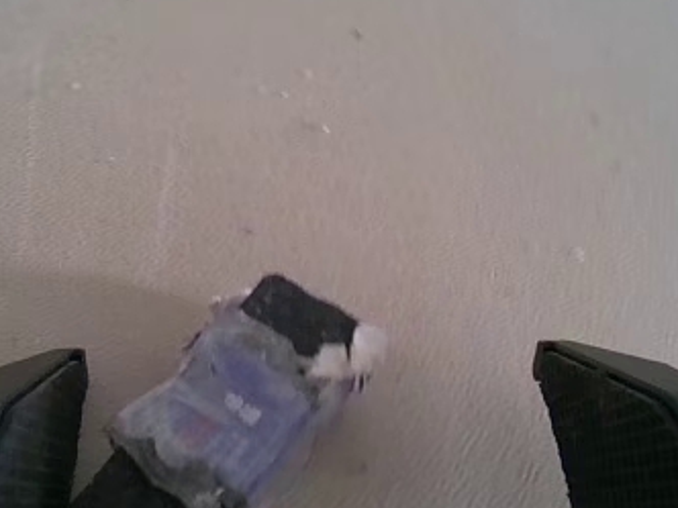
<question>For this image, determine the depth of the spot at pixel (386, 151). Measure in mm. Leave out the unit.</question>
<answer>144</answer>
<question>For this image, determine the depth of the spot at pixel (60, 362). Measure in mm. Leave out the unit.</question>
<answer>87</answer>
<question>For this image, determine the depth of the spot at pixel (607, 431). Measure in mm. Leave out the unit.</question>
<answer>86</answer>
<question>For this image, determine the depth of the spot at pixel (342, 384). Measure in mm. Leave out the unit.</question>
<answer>97</answer>
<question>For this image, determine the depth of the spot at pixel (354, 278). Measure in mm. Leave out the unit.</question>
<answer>127</answer>
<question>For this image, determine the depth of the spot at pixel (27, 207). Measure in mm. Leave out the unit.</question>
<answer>124</answer>
